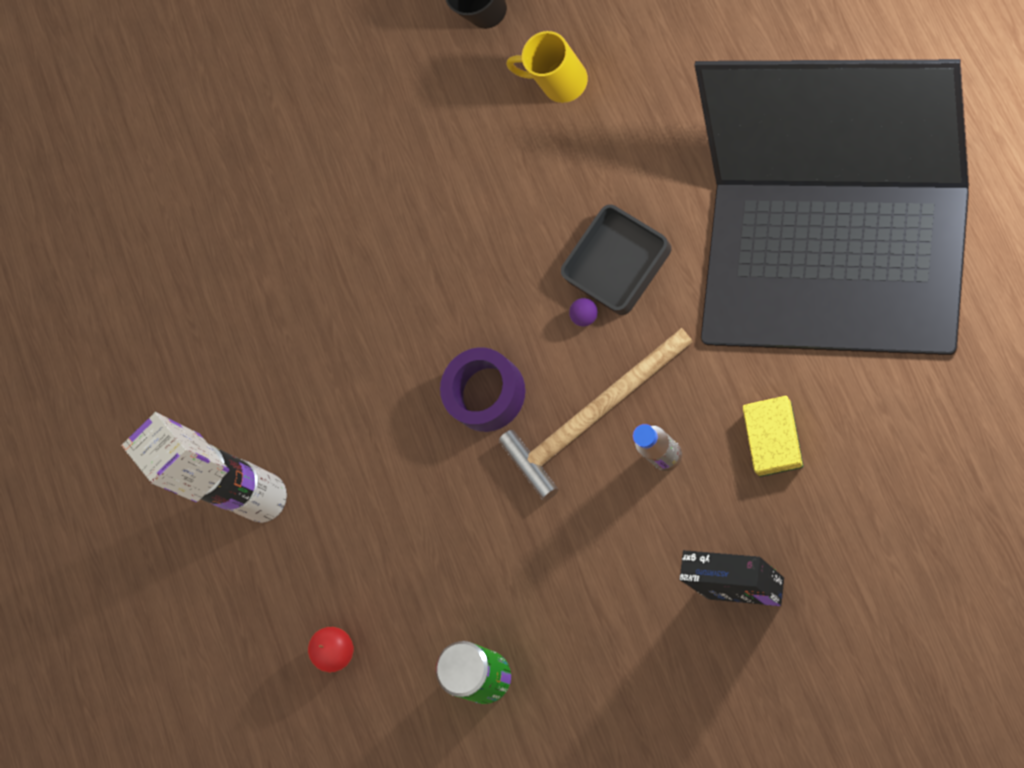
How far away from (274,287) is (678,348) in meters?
0.647

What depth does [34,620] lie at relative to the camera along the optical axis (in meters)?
3.054

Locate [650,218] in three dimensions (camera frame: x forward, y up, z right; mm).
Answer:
(2905, 237, 199)

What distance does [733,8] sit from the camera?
2946 millimetres

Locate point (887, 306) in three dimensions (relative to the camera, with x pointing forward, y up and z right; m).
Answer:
(2.753, 0.105, 0.510)

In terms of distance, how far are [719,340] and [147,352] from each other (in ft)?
2.942

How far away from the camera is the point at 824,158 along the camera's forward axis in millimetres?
2785

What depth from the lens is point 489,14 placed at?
300.9 centimetres

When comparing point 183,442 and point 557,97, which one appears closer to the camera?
point 183,442

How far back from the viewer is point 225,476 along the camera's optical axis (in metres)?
2.780

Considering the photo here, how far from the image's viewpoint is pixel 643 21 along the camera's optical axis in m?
2.986

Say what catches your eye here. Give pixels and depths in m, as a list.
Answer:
- laptop (836, 204): 2.810 m

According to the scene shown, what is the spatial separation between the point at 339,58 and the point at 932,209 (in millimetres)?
954

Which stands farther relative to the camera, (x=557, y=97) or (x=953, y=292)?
(x=557, y=97)

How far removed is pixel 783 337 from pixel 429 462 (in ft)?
1.769

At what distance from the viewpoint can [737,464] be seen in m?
2.776

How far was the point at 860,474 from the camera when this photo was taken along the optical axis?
2.720 metres

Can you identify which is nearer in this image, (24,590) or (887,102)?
(887,102)
